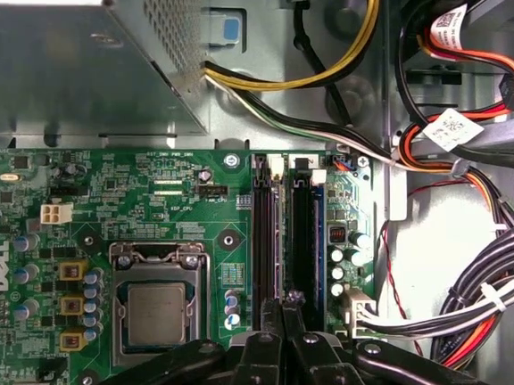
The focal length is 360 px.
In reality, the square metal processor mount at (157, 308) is 3 cm wide.
